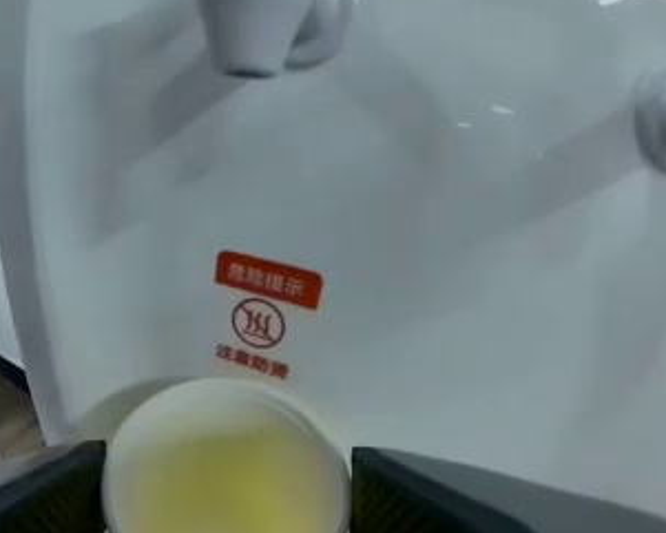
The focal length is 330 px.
depth diff the spot at (423, 432) - the spot at (189, 469): 3 cm
distance camera to the spot at (330, 206): 9 cm
lens-to-spot at (271, 312) distance: 10 cm
Euclidean the spot at (189, 469)–the spot at (279, 319): 5 cm
estimated 3D distance, the spot at (295, 511) to the spot at (330, 206): 9 cm
